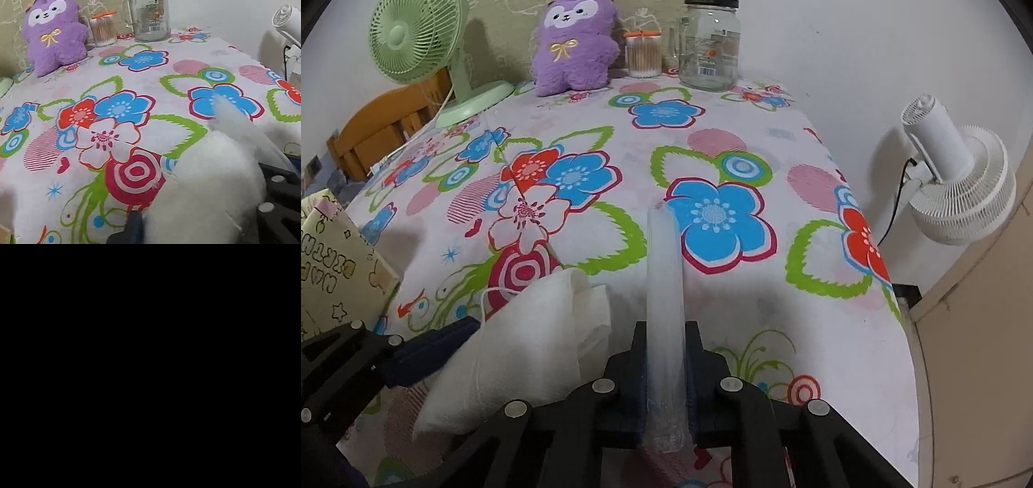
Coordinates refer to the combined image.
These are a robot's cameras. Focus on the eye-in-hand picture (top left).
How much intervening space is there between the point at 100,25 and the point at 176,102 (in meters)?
0.314

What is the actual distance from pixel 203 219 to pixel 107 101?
0.643ft

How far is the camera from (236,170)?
3.22 inches

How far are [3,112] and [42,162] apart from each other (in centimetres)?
21.0

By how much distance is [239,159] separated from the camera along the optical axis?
0.279ft

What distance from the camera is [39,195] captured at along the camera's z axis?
15.1cm

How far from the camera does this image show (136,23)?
393mm

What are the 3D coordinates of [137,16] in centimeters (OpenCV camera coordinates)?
(-3.0, -22.0, 38.0)

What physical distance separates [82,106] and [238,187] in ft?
0.703

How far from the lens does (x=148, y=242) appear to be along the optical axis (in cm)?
8.5

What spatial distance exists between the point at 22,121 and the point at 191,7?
1.655 feet

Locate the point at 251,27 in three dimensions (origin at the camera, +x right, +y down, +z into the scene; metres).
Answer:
(0.324, -0.341, 0.577)

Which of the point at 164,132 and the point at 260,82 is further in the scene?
the point at 260,82

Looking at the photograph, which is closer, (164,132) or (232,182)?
(232,182)

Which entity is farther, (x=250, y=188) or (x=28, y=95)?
(x=28, y=95)

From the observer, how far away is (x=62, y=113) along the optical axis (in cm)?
24.4

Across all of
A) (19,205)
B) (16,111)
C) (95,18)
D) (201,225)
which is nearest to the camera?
(201,225)

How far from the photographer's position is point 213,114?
19.5 cm

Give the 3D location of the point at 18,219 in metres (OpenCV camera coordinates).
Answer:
(-0.117, 0.075, 0.134)

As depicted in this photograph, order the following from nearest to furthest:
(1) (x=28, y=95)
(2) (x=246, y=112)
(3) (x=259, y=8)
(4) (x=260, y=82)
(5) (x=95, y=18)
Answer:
1. (2) (x=246, y=112)
2. (4) (x=260, y=82)
3. (1) (x=28, y=95)
4. (5) (x=95, y=18)
5. (3) (x=259, y=8)

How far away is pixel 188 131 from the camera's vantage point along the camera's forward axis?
0.182 meters

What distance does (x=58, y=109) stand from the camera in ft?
0.828

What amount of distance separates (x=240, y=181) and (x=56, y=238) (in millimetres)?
129
